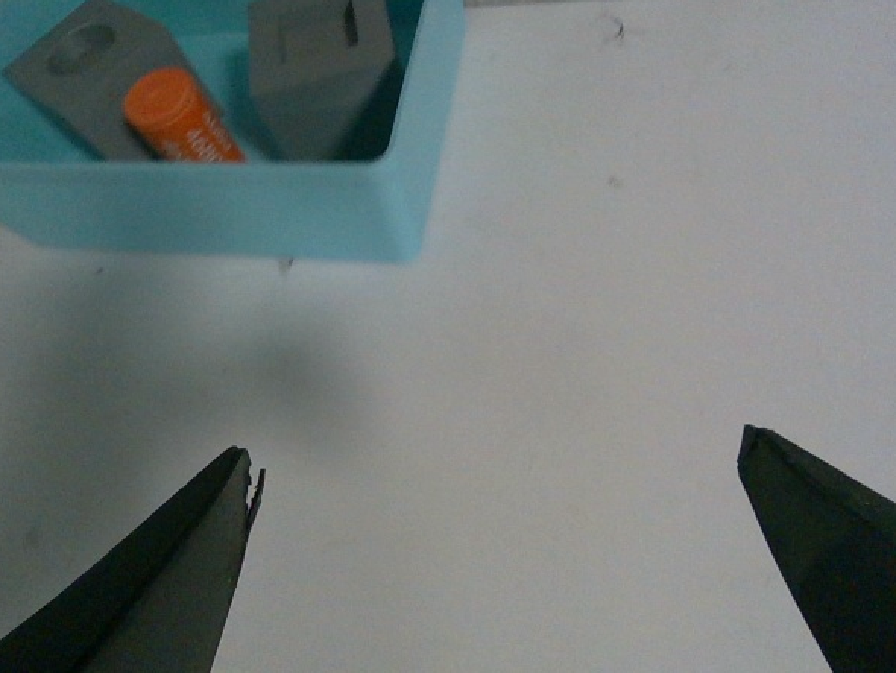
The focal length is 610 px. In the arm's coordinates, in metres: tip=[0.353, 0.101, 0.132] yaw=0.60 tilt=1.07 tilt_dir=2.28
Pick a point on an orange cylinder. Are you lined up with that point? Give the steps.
Orange cylinder: pixel (176, 114)
Spot straight below the gripper: (522, 596)
Gap right in the image ≈ -0.183 m
Gap up in the image ≈ 0.253 m
Image right, in the arm's axes = (cos(yaw), sin(yaw)) = (cos(0.60), sin(0.60)) = (0.825, 0.565)
Image up, in the arm's axes = (-sin(yaw), cos(yaw)) = (-0.565, 0.825)
Move = gap right × image right + gap up × image up = -0.183 × (0.825, 0.565) + 0.253 × (-0.565, 0.825) = (-0.294, 0.105) m
Goal = tip + move = (0.353, 0.101) + (-0.294, 0.105) = (0.059, 0.206) m
Distance to move = √((-0.294)² + 0.105²) = 0.312 m
Lined up (within 0.02 m)? 0.312 ≥ 0.02, so no
